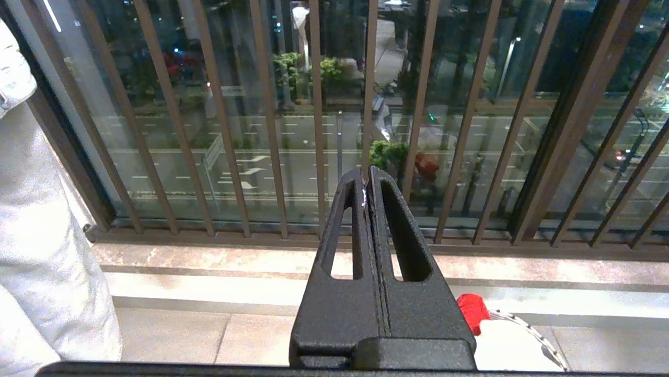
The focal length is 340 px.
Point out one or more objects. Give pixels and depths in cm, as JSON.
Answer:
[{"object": "pale cloth", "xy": [41, 262], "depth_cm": 54.1}, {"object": "garment", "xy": [512, 345], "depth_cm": 75.1}]

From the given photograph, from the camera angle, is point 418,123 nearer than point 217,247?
Yes

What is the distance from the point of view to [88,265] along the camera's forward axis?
662 millimetres

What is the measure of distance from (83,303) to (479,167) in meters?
0.987

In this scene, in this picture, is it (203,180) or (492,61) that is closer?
(492,61)

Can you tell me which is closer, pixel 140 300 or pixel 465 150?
pixel 465 150

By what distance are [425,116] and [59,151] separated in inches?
40.78

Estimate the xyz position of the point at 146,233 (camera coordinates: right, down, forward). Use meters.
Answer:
(-0.661, 0.148, 1.193)

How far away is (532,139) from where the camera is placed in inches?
35.50

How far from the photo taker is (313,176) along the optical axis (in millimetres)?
1010

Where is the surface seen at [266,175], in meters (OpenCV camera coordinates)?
(-0.202, -0.049, 1.017)

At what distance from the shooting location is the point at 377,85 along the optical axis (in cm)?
81.9

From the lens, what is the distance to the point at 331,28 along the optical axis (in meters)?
0.741

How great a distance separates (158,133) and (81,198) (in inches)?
16.79

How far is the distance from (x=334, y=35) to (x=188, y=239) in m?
0.832

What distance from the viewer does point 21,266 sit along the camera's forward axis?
513 mm

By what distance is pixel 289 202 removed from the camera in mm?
1087

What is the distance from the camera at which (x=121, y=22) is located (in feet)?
2.522
